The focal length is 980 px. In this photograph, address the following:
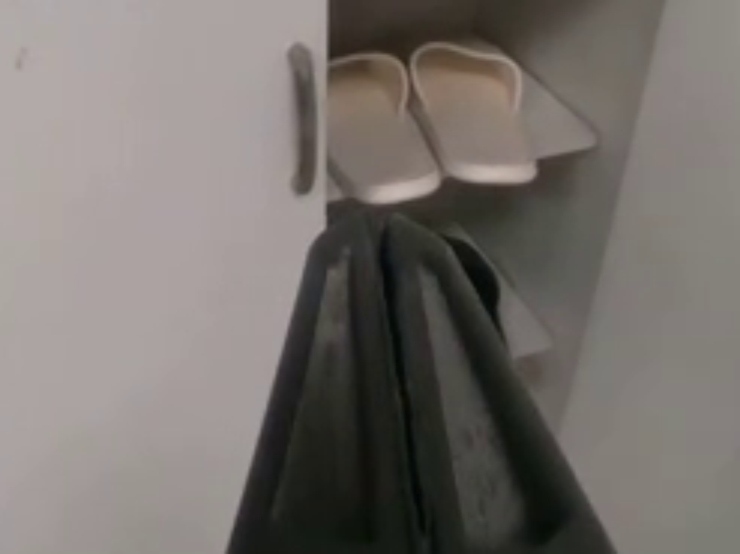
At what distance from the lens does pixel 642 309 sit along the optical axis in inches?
28.60

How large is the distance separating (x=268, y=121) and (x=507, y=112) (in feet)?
0.779

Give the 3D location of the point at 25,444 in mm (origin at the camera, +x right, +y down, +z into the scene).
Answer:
(-207, 100, 578)

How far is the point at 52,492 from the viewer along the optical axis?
61.3cm

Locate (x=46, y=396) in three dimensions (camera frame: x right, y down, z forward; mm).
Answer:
(-189, 69, 563)

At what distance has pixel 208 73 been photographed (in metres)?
0.480

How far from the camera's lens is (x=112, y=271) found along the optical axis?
52.8 cm

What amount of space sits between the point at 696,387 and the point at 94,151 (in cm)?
44.1

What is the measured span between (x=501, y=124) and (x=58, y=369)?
0.337m

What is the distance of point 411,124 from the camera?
2.252ft

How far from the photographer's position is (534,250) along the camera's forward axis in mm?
825

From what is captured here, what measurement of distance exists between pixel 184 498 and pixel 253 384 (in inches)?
4.32

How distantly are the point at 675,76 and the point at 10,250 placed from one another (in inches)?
16.03

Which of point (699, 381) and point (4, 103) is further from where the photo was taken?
point (699, 381)

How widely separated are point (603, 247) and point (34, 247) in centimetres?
41.9

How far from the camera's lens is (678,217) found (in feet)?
2.182

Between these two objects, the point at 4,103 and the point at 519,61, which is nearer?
the point at 4,103

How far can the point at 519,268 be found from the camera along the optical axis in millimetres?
849

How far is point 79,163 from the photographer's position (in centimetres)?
48.0

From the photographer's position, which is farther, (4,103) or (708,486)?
(708,486)

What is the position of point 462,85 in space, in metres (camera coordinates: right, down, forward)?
(0.061, -0.134, 0.704)
